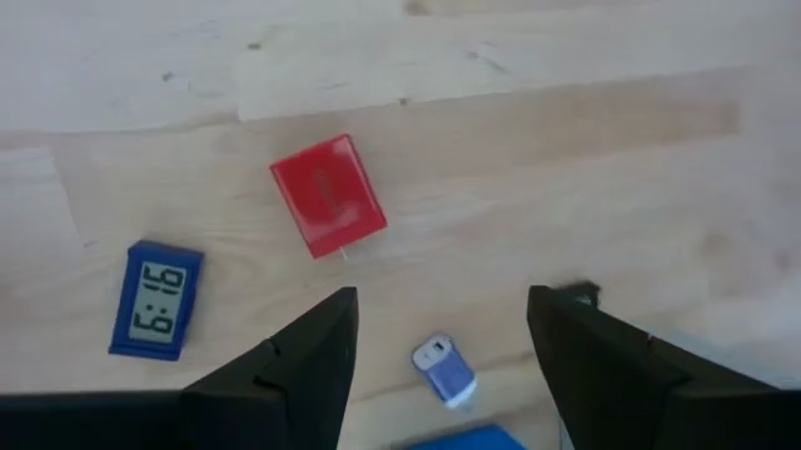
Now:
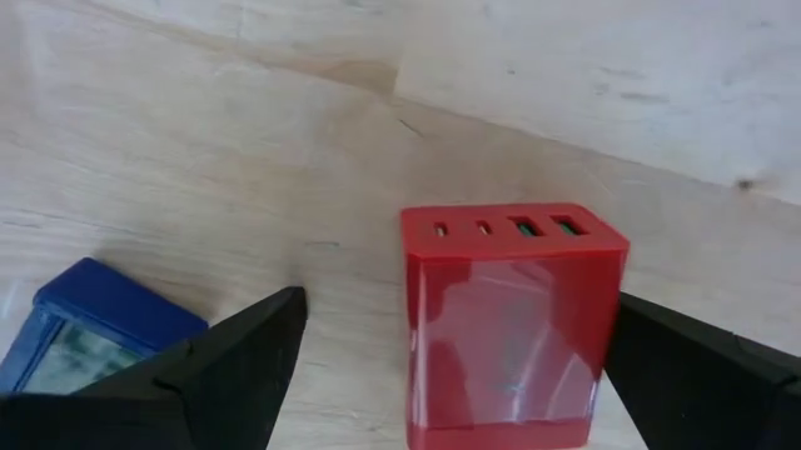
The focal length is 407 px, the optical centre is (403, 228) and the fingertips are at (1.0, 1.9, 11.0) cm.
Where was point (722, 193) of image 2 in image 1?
[395, 108]
